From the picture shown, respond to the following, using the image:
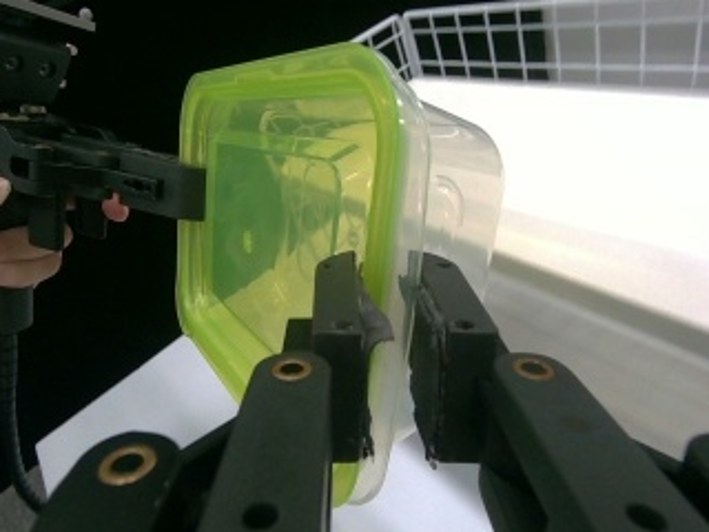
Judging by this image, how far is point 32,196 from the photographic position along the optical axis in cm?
20.2

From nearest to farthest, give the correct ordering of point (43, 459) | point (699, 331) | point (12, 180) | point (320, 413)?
point (320, 413)
point (12, 180)
point (699, 331)
point (43, 459)

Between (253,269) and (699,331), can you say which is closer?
(253,269)

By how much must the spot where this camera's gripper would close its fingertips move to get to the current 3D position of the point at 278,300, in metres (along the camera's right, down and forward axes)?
(-0.038, 0.008, 0.085)

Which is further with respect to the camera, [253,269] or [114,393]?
[114,393]

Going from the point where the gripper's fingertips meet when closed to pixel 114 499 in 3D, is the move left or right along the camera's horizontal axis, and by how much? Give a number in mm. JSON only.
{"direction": "left", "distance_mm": 30}

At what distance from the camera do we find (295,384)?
0.066 meters

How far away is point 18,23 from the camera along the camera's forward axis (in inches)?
8.25

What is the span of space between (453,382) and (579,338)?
35.1 centimetres

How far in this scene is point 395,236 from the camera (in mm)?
92

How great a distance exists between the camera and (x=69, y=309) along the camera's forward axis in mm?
1022

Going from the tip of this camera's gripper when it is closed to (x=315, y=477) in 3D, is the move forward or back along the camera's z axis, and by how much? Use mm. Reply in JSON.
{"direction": "back", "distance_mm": 62}

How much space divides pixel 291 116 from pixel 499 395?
0.434 ft

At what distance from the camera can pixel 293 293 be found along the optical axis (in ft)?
0.625

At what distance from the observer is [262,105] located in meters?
0.178

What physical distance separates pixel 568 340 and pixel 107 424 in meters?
0.462

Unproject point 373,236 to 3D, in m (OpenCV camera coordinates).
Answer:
(0.004, -0.006, 0.094)

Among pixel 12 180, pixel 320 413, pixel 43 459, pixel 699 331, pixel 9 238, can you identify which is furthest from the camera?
pixel 43 459

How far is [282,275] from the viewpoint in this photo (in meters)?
0.193

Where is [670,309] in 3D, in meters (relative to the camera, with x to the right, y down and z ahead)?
(0.245, 0.034, 0.378)

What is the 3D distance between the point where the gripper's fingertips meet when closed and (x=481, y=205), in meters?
0.061

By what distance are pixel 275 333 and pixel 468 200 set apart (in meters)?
0.098

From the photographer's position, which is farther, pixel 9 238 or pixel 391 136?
pixel 9 238

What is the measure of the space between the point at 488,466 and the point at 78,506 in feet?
0.186

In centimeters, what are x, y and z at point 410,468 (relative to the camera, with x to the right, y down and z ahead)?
(4.2, 15.3, 36.4)

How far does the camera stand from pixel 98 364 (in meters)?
1.089

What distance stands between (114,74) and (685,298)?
102.4 cm
